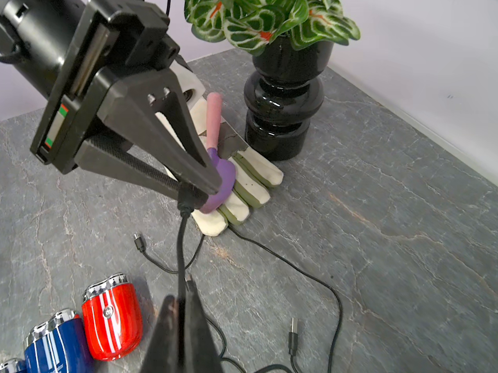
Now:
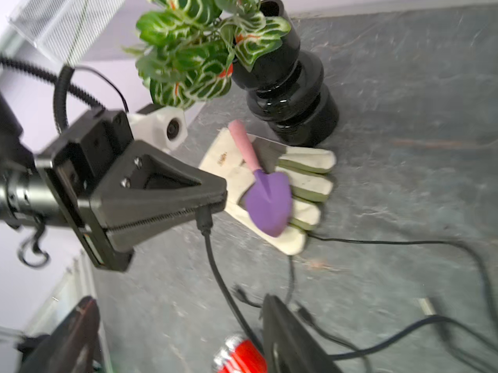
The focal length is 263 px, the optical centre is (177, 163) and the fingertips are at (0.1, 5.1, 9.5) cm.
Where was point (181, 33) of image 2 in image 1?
out of view
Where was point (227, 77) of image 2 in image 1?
[264, 42]
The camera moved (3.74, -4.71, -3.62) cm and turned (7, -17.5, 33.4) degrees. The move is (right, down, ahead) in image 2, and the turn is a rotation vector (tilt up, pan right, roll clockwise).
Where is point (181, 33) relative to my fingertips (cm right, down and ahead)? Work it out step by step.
Same point in image 1: out of view, so can't triangulate
Depth: about 24.5 cm
Right of the camera: about 0.4 cm
Down from the camera: about -11.3 cm
From the fingertips = (right, down, depth) - fingertips = (0.4, -11.3, 24.5) - (0.1, 5.1, 9.5) = (0.3, -16.4, 15.0) cm
Is that point where the fingertips would close? no
